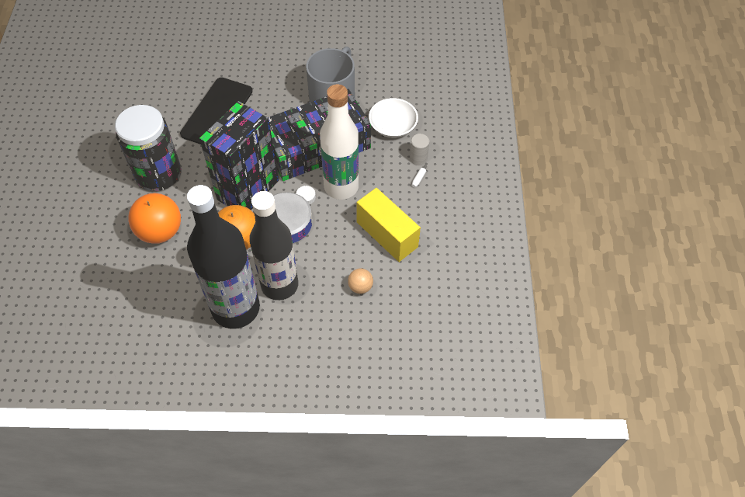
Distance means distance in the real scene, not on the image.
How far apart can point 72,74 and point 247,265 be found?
2.113 feet

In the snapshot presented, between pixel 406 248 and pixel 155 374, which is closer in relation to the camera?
pixel 155 374

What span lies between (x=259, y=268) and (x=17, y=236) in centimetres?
43.9

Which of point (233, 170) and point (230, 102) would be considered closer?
point (233, 170)

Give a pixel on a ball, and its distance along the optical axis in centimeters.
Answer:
(360, 280), 116.4 centimeters

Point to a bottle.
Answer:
[339, 147]

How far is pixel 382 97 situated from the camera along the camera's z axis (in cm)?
140.8

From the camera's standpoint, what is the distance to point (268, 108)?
4.564 feet

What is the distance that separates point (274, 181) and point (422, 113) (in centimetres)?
30.6

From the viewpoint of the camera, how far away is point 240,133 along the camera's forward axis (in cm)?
114.9

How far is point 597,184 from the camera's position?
93.50 inches

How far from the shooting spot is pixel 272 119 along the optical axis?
4.234ft

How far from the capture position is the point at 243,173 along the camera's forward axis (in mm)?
1187

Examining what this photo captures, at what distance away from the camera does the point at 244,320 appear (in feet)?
3.768

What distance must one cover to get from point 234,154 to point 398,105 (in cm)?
37.0

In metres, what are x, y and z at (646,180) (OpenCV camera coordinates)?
(0.864, -0.214, 2.384)

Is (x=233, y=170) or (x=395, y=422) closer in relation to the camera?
(x=395, y=422)

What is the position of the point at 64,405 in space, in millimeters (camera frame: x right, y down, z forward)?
(-445, 227, 1096)

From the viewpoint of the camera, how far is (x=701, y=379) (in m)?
2.043
